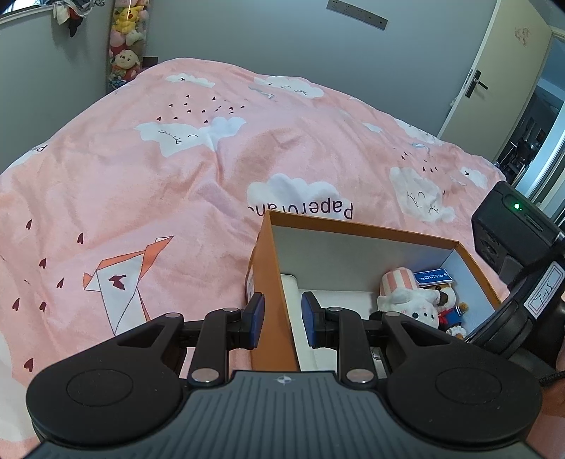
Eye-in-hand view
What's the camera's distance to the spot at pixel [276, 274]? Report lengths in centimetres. About 19.0 cm from the camera.
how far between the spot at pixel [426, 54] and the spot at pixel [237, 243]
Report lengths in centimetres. It comes to 201.2 cm.
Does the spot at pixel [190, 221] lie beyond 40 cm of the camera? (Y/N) N
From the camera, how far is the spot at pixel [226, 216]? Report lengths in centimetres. The spot at pixel [226, 216] sits about 34.5 cm away.
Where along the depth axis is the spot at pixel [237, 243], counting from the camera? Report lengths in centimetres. Maybe 32.7 cm.
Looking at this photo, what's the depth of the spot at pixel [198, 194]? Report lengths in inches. That's 13.9 in.
